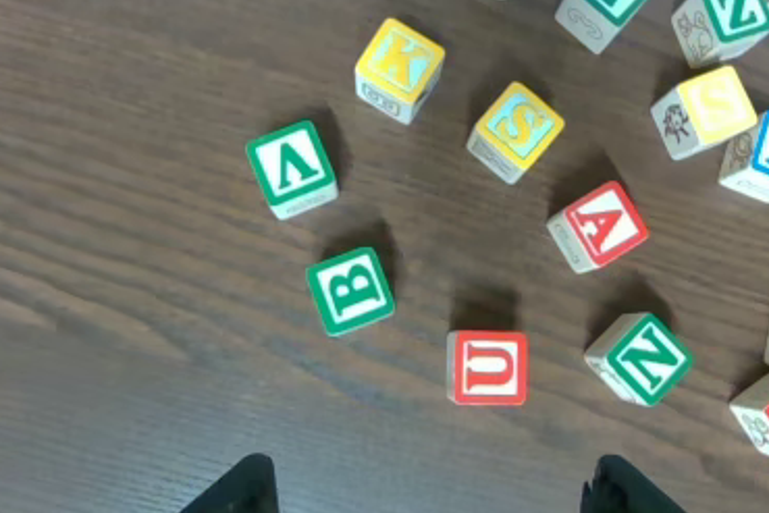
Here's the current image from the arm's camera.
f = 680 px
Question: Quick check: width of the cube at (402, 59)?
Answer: 3 cm

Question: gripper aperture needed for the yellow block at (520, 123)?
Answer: 3 cm or so.

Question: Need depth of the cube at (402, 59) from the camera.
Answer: About 29 cm.

